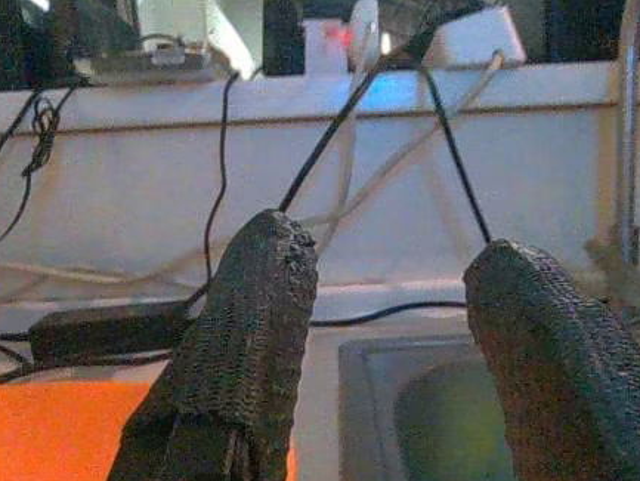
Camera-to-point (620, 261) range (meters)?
0.493
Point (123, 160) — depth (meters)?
0.572
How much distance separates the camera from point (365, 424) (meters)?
0.382
